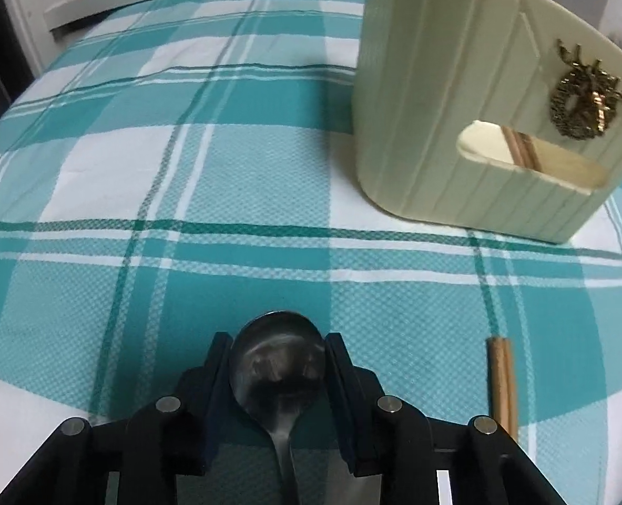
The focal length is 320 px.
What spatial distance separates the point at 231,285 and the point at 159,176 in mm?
83

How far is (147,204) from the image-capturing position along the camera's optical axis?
0.155 metres

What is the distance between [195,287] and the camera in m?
0.133

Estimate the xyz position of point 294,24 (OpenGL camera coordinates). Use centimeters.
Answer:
(-1.2, 25.5, -30.0)

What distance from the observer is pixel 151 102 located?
0.677 ft

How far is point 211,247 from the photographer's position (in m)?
0.144

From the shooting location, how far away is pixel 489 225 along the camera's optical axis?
0.512 feet

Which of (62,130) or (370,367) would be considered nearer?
(370,367)

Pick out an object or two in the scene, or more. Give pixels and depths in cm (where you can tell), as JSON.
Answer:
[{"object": "teal plaid cloth", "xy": [121, 176], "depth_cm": 16.5}, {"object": "cream utensil holder", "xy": [479, 123]}, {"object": "metal spoon", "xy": [276, 375], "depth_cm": 10.2}]

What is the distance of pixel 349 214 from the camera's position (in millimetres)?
161

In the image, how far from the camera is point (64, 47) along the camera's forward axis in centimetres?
42.6

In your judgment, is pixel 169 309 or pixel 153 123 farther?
pixel 153 123

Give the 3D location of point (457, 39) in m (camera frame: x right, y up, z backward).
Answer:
(0.049, 0.069, -0.081)

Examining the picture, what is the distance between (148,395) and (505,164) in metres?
0.177

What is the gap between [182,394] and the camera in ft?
0.259

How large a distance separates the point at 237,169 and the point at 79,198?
9.8 centimetres

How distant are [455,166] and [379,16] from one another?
0.245 feet

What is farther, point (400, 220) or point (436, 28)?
point (400, 220)
